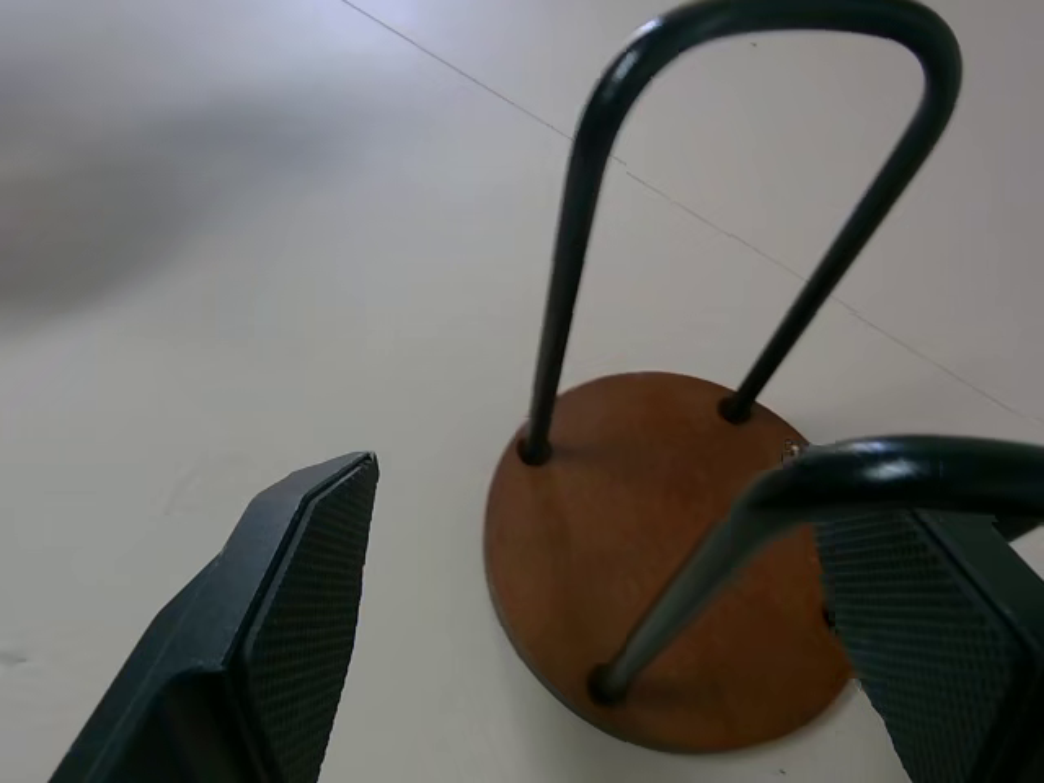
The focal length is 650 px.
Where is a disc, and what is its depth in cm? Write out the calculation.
Pixel: (592, 529)
Opposite edges: (619, 376), (694, 750)
Apparent size = sqrt((694 - 619)^2 + (750 - 376)^2) = 381 px
Real size: about 10.2 cm
Depth = focal length * real size / apparent size = 650 * 10.2 / 381 = 17.4 cm
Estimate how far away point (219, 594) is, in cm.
6.3
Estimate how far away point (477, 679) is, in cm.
14.7
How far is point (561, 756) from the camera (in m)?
0.14
